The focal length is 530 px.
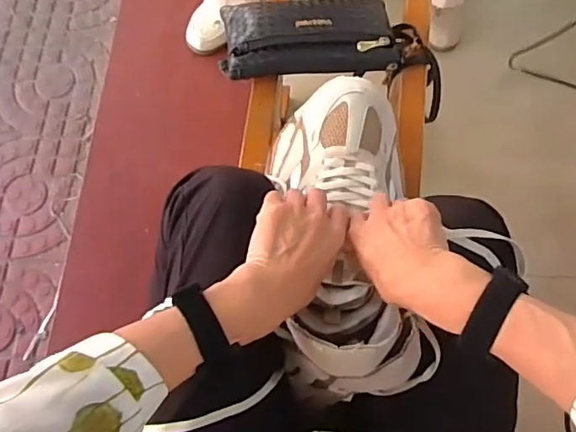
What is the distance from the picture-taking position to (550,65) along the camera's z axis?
3.411 feet

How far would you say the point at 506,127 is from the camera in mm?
1037

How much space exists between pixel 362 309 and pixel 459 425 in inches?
10.18

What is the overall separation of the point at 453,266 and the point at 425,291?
28mm

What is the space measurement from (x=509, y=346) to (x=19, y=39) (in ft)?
3.750

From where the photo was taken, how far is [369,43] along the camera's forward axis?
641 millimetres

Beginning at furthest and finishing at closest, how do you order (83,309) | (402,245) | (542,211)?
1. (542,211)
2. (83,309)
3. (402,245)

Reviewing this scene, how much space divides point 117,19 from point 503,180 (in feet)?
2.777

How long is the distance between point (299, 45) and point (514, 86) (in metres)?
0.608

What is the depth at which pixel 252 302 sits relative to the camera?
1.306 feet

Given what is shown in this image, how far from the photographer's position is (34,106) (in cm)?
107.2

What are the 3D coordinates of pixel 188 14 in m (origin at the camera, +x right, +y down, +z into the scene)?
(-0.200, -0.406, 1.077)

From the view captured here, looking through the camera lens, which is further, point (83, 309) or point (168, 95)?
point (168, 95)

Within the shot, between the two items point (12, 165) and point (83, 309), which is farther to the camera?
point (12, 165)

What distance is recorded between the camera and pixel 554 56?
103.8 cm

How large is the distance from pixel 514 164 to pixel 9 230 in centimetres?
95.6

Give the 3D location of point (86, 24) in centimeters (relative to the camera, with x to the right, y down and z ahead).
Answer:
(-42.5, -40.3, 113.3)

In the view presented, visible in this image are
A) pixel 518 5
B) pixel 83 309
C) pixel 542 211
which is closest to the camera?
pixel 83 309

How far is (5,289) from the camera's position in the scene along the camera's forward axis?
950 mm

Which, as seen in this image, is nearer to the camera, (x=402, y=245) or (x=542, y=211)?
(x=402, y=245)

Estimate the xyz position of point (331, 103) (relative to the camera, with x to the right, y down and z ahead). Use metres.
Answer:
(0.046, -0.117, 0.550)

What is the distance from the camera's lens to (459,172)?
1.028 meters

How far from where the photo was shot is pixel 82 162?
1016mm
